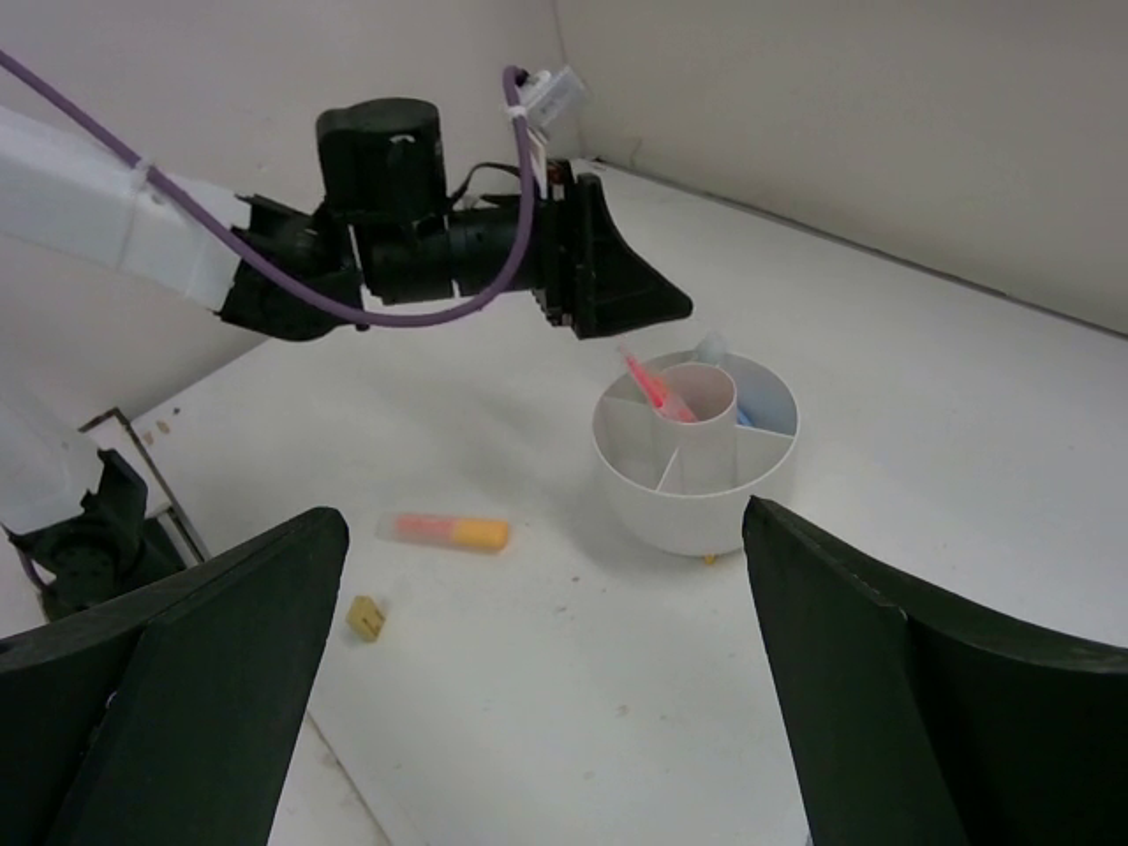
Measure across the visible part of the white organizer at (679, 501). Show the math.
Physical size ≈ 13.9 cm
Edges: (600, 480), (796, 438)
Size in the image = sqrt((796 - 600)^2 + (480 - 438)^2) = 200 px
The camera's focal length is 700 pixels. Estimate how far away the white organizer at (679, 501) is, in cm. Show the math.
Distance = focal length * physical size / size in the image = 700 * 13.9 / 200 = 48.6 cm
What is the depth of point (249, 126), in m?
0.741
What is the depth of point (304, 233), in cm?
39.3
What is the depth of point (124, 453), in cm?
72.8
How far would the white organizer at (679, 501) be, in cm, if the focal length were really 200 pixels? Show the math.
Distance = focal length * physical size / size in the image = 200 * 13.9 / 200 = 13.9 cm
